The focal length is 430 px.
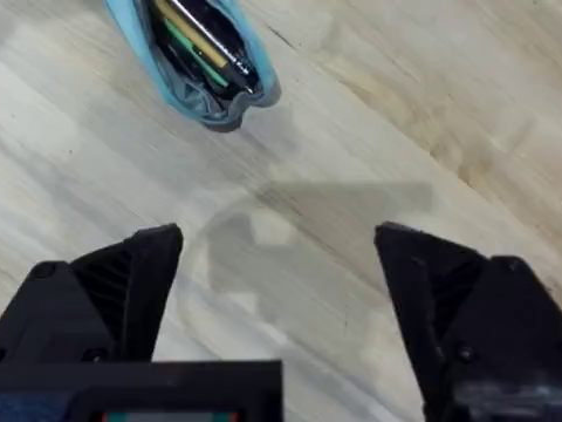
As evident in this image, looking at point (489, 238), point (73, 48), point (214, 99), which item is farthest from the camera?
point (489, 238)

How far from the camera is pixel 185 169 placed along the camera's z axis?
0.408 m

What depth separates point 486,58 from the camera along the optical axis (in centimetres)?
41.2

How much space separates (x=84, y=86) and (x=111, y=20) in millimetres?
66

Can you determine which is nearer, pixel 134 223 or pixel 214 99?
pixel 214 99

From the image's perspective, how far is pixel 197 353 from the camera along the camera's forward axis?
1.380ft

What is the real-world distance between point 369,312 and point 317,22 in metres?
0.284

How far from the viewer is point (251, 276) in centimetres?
41.7

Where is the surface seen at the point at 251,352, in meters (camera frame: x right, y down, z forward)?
(-0.029, 0.139, 0.422)

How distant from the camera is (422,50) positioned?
0.409 metres

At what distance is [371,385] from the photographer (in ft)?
1.410

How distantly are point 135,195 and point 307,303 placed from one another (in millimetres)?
196

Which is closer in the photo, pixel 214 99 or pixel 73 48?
pixel 214 99

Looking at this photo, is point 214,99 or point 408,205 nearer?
point 214,99

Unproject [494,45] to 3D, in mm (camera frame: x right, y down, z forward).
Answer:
(206, -160, 412)

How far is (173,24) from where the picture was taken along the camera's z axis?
36.3 cm

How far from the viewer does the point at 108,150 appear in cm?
40.3

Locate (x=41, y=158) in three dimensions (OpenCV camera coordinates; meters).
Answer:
(-0.226, -0.049, 0.401)

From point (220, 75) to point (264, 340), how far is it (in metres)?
0.253

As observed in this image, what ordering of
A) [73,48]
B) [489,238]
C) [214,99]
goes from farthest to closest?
[489,238] > [73,48] > [214,99]

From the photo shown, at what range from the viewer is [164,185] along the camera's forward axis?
0.408m

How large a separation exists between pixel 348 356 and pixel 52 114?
36.8 centimetres

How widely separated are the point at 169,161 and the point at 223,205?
0.066 m
